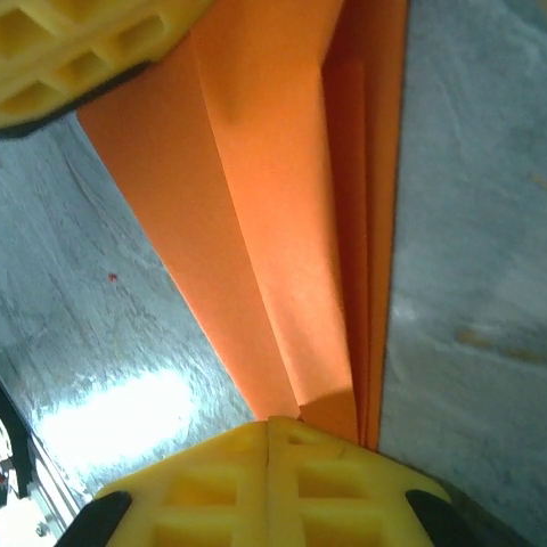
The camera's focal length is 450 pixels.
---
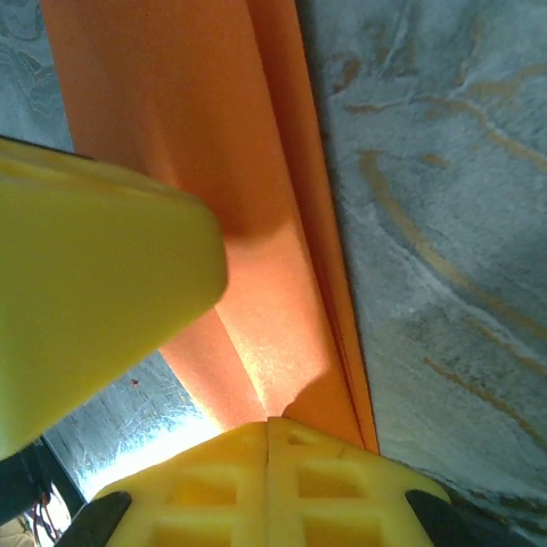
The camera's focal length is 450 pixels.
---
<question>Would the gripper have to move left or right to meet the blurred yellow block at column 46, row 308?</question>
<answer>left</answer>
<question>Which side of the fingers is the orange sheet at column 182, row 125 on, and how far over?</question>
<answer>1.6 cm left</answer>
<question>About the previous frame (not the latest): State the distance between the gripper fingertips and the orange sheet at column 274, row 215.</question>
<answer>4.8 cm</answer>
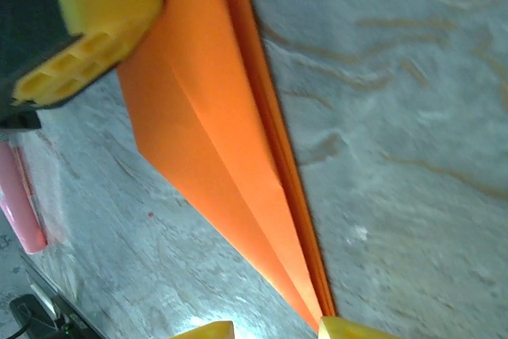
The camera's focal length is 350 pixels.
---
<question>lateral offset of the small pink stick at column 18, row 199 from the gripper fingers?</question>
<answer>28.4 cm left</answer>
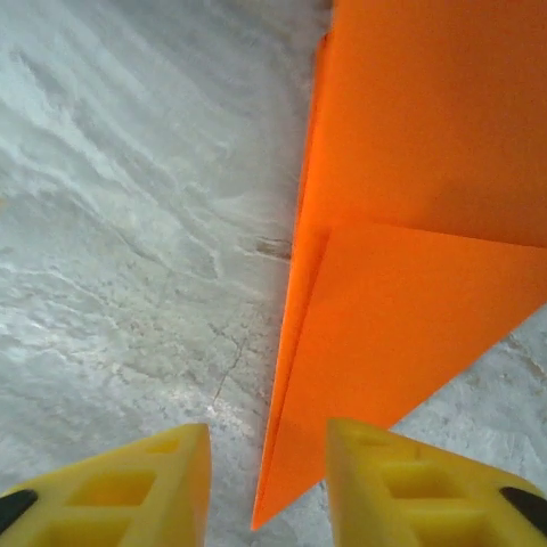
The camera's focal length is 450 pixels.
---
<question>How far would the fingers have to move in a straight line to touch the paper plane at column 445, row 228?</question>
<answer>7.1 cm</answer>
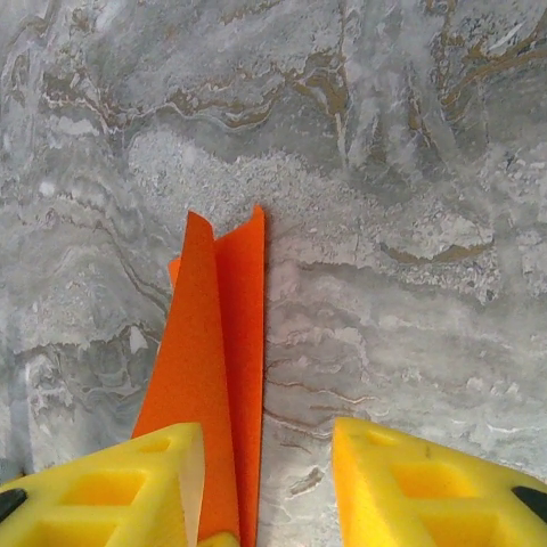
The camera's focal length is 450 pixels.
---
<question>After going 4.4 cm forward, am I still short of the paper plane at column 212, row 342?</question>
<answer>yes</answer>
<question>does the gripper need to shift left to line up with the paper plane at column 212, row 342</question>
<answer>yes</answer>
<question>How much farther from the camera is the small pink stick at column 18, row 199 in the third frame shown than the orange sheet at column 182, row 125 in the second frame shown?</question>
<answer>29.9 cm</answer>
